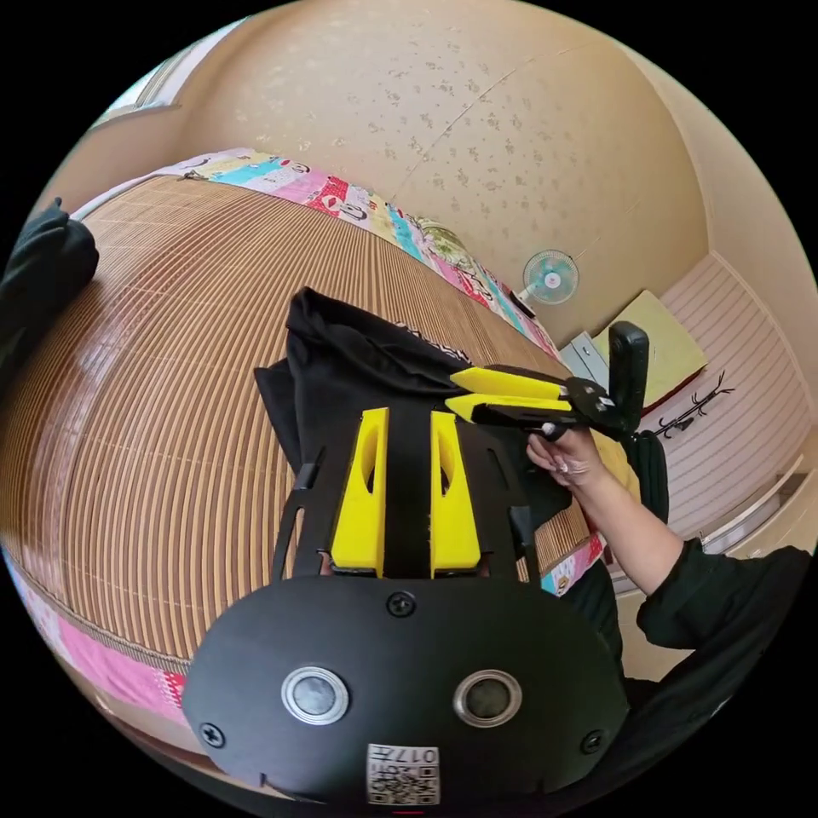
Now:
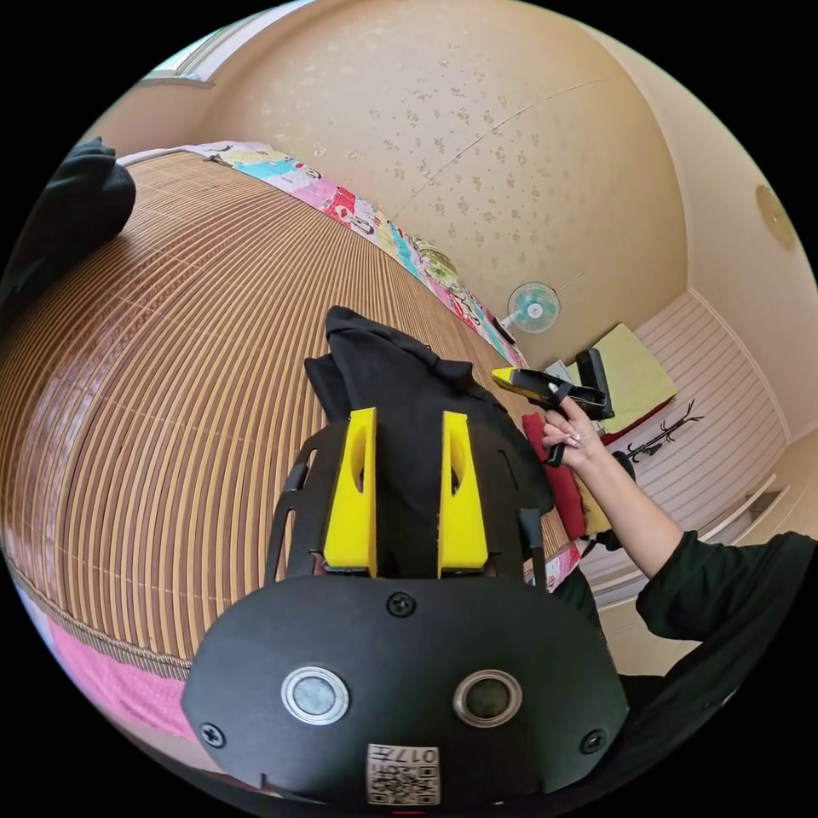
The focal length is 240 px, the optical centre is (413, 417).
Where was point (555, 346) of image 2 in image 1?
[579, 316]
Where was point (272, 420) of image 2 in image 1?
[228, 438]
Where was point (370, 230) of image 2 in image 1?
[362, 215]
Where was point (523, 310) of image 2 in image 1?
[540, 281]
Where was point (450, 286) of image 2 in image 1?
[457, 262]
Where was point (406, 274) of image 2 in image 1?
[403, 256]
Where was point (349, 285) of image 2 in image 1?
[334, 276]
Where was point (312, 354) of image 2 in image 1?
[275, 362]
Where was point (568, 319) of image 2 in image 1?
[590, 288]
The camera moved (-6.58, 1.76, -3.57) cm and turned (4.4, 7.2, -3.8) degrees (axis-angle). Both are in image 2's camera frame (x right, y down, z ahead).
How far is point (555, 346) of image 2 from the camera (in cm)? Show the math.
In image 1: (579, 316)
Lens distortion: too large to triangulate
Estimated depth: about 230.4 cm
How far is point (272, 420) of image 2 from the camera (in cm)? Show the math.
In image 1: (228, 438)
Lens distortion: too large to triangulate
Estimated depth: about 19.2 cm
